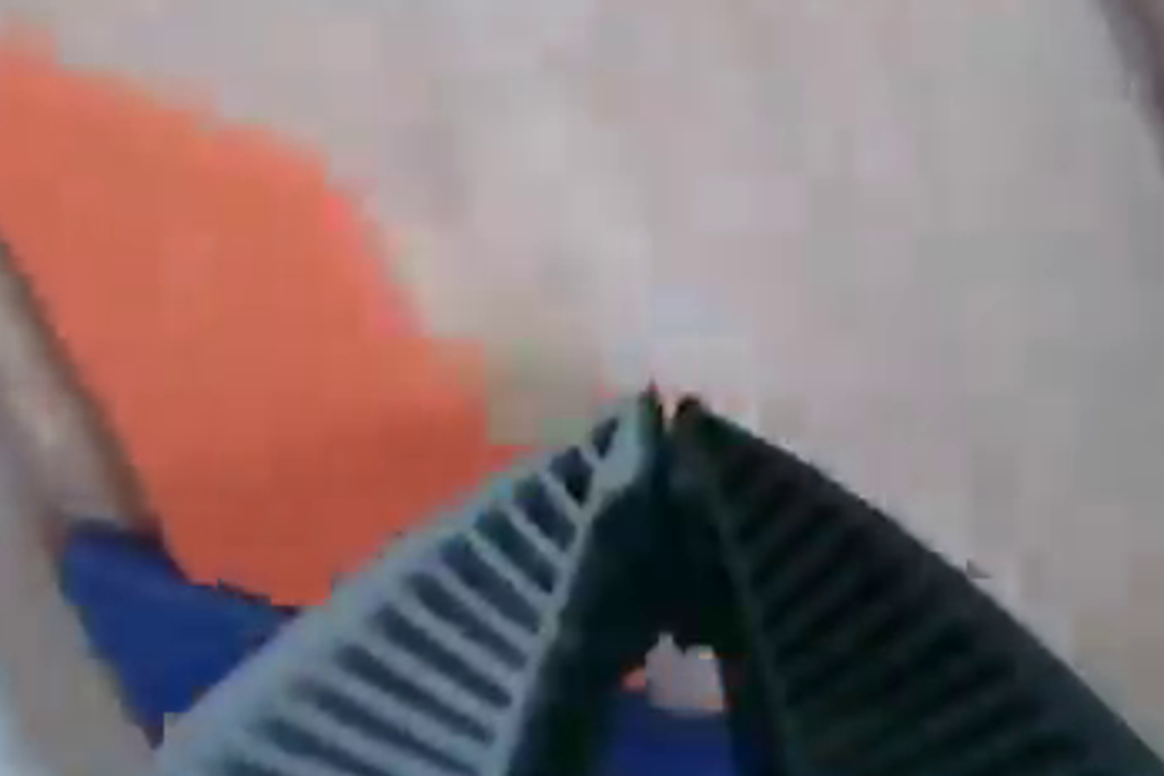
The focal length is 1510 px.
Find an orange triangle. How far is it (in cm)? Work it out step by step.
Location: (296, 426)
Edge pixels: (58, 346), (336, 187)
Size in the image = sqrt((336 - 58)^2 + (346 - 187)^2) = 320 px
Physical size ≈ 2.6 cm
Distance from the camera = focal length * physical size / size in the image = 1510 * 2.6 / 320 = 12.3 cm
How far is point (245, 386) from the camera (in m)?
0.13
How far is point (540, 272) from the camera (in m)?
0.13
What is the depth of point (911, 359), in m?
0.14
